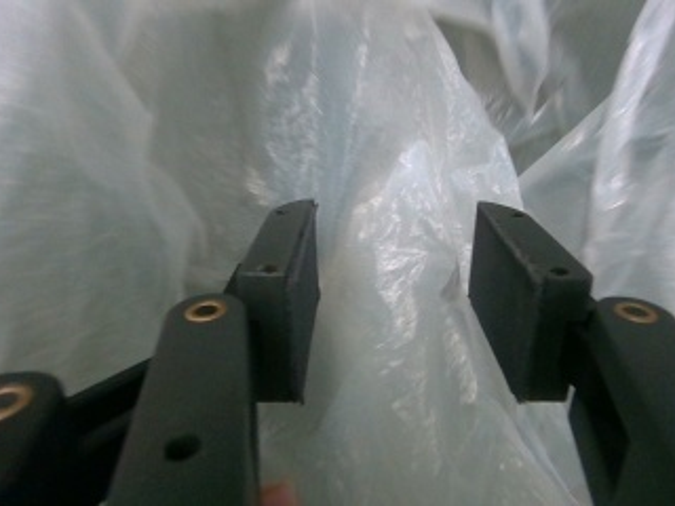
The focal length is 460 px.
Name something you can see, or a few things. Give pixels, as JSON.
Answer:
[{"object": "bag", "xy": [397, 190]}]

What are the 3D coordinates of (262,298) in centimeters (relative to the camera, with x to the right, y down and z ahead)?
(-1.3, 0.8, 8.3)

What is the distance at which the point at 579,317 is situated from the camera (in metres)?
0.08

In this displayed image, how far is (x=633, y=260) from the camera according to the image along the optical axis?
0.25 m

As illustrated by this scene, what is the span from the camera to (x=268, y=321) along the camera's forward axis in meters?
0.08

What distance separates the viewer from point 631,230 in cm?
25.4

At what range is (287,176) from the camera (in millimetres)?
277

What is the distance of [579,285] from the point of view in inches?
3.08

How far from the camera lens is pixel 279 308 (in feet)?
0.27

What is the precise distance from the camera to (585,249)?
255 mm
